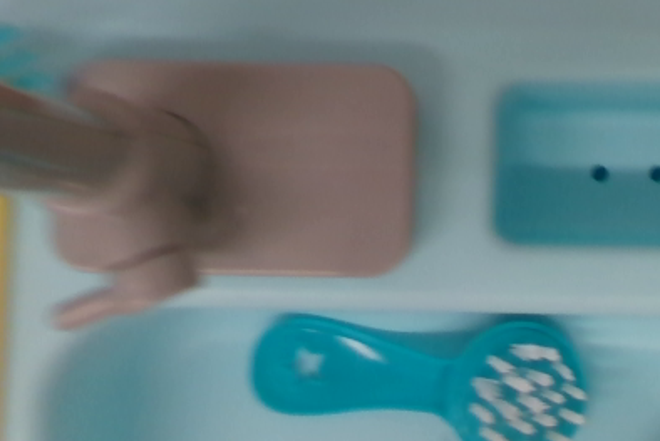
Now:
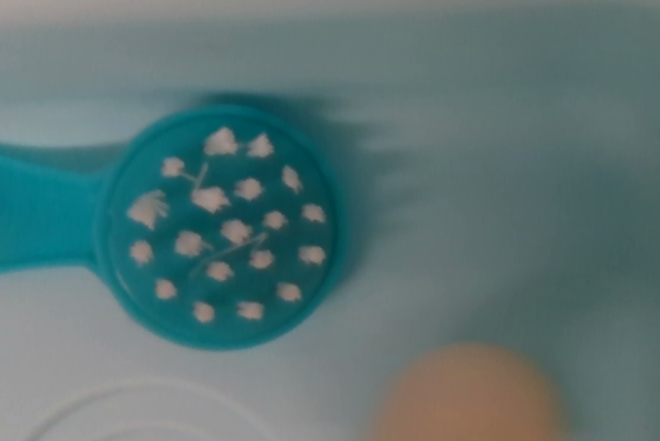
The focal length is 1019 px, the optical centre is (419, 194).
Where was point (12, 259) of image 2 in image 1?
[380, 401]
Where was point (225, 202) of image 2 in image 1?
[529, 385]
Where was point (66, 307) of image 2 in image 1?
[404, 430]
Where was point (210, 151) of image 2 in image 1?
[522, 356]
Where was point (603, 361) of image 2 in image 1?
out of view
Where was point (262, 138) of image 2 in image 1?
[553, 350]
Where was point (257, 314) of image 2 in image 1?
out of view
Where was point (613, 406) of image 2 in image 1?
out of view
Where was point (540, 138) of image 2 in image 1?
out of view
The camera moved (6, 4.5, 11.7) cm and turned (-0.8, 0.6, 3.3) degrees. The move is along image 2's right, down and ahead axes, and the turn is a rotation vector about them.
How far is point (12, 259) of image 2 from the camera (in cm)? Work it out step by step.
Same point in image 1: (380, 401)
Lens distortion: small
Corrected for the turn = (380, 401) rotated by (0.8, -0.6, -3.3) degrees = (381, 389)
Parallax in x = 381 - 12 = 369 px
Pixels from centre = 381 - 419 = -38 px
Depth = (focal length · move right - pixels from centre · move ahead) / parallax = (1019 · 6 - (-38) · 11.7) / 369 = (6114 - (-444.6)) / 369 = 6558.6 / 369 = 17.8 cm
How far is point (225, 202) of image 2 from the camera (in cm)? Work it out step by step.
Same point in image 1: (529, 385)
Lens distortion: small
Corrected for the turn = (529, 385) rotated by (0.8, -0.6, -3.3) degrees = (528, 364)
Parallax in x = 528 - 225 = 303 px
Pixels from centre = 528 - 419 = 109 px
Depth = (focal length · move right - pixels from centre · move ahead) / parallax = (1019 · 6 - 109 · 11.7) / 303 = (6114 - 1275.3) / 303 = 4838.7 / 303 = 16.0 cm
